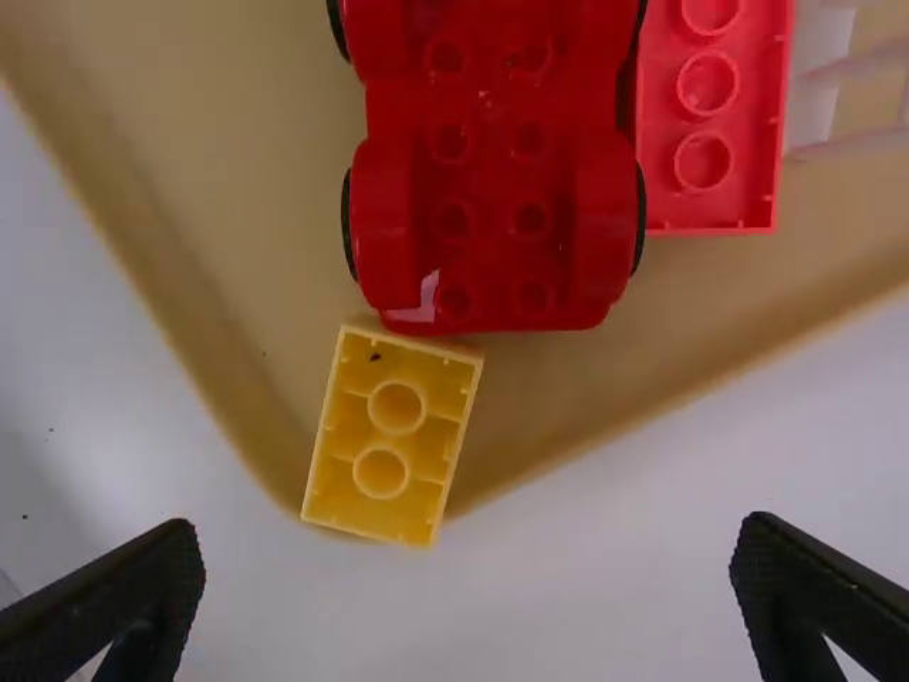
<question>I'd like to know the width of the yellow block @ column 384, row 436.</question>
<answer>0.034 meters.</answer>
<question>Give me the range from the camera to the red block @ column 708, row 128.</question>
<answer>0.115 meters.</answer>
